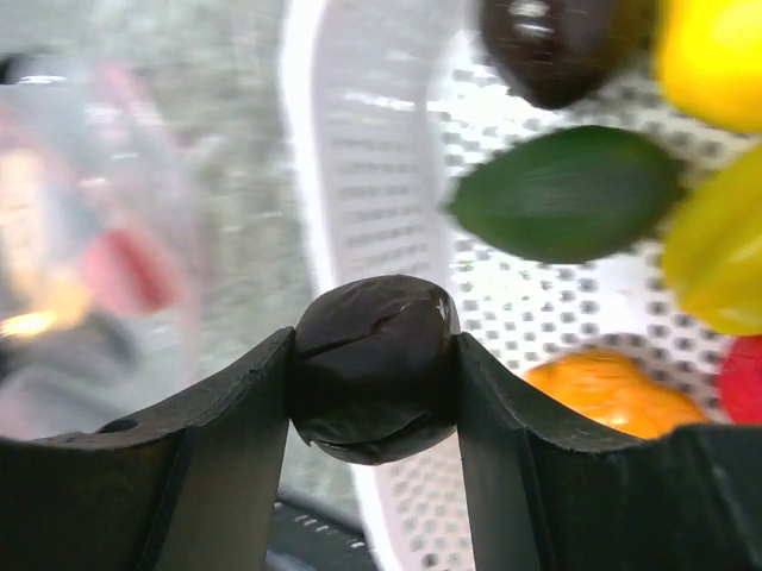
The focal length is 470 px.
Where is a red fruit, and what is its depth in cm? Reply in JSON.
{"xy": [127, 274], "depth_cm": 47.1}
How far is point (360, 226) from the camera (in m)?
0.230
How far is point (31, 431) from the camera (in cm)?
71.9
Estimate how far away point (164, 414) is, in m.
0.080
